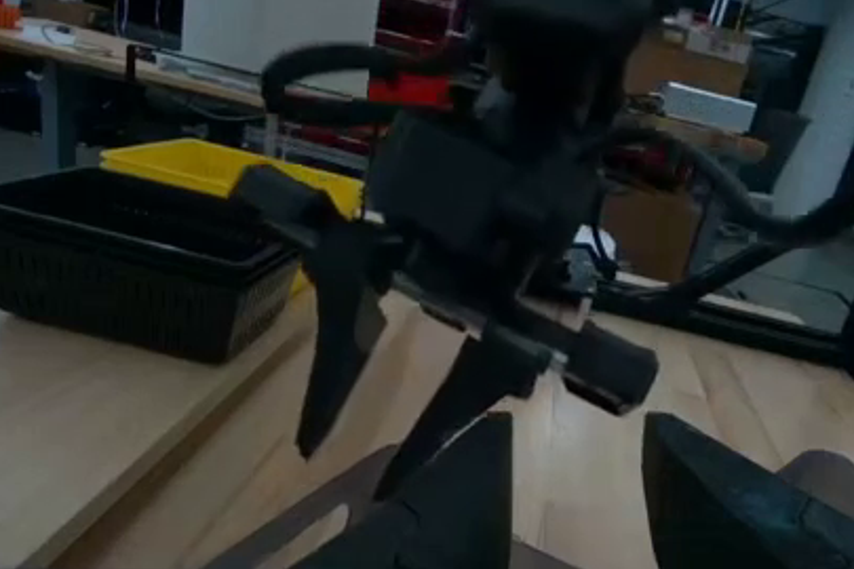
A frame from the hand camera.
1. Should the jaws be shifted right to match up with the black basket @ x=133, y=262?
no
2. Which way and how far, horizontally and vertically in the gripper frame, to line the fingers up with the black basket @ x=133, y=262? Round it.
left 8 inches and down 1 inch
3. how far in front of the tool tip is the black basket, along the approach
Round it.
9 inches
